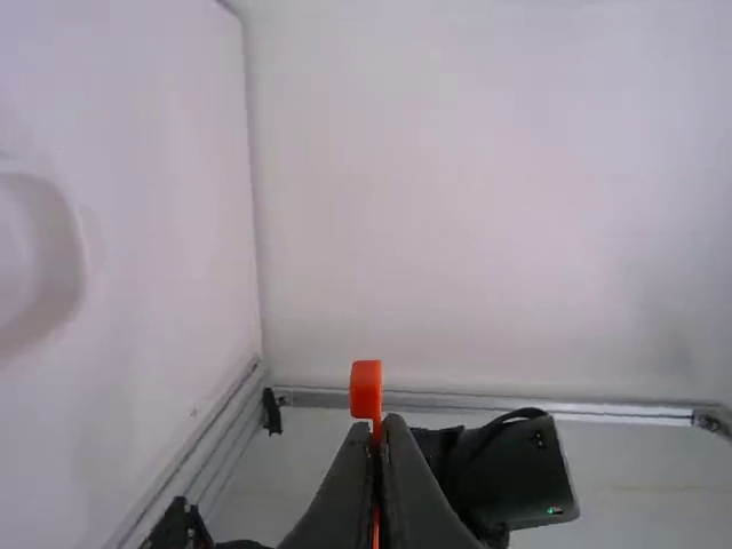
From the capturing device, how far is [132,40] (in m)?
0.524

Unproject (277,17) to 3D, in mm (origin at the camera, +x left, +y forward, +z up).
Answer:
(186, 836, 493)

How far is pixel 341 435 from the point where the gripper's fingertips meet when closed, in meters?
0.891

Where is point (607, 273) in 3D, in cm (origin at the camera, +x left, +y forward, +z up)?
(-46.9, 89.8, 1.0)

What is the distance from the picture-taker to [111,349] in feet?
1.643

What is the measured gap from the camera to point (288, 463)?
86.1 cm

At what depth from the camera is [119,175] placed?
19.98 inches

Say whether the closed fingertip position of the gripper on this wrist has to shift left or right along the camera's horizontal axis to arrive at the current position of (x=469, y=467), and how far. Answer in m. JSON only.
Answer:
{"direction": "right", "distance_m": 0.055}

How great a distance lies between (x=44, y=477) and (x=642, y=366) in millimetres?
1023

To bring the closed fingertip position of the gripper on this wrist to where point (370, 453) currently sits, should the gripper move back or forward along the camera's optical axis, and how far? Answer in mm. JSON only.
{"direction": "back", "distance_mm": 18}

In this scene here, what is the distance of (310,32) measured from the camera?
2.741 feet

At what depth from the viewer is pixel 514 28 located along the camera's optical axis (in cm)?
80.2

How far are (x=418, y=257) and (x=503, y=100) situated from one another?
0.342 m

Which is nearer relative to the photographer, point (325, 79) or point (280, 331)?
point (325, 79)

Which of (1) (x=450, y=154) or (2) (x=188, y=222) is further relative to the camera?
(1) (x=450, y=154)

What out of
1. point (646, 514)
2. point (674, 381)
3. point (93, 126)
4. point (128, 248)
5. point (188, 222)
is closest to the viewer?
point (93, 126)

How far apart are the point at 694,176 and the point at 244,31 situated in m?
0.901

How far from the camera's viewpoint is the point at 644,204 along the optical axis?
85.9 cm

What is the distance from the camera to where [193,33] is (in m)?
0.671

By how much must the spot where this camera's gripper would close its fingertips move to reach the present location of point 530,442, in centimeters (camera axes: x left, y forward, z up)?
(-8.8, 16.1, -6.0)

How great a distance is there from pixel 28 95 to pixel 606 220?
900 millimetres

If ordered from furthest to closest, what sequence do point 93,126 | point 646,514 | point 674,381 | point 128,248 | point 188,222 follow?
point 674,381 > point 646,514 > point 188,222 > point 128,248 > point 93,126

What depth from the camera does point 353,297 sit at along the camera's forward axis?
954mm

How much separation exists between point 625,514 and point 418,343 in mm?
482

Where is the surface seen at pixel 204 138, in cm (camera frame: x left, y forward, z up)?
(27.5, 71.1, 22.4)

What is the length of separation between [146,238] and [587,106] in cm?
78.0

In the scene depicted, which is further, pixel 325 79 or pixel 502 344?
pixel 502 344
